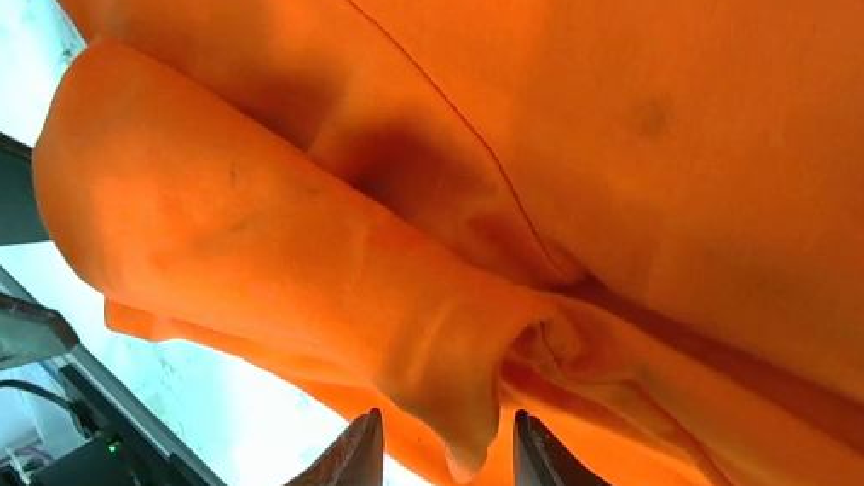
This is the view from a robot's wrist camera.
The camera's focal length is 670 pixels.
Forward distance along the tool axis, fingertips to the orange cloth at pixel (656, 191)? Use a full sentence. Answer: The fingertips would draw level with the orange cloth after a forward move of 0.019 metres.
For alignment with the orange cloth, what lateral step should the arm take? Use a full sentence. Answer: The lateral offset of the orange cloth from the gripper fingertips is 0.039 metres right.
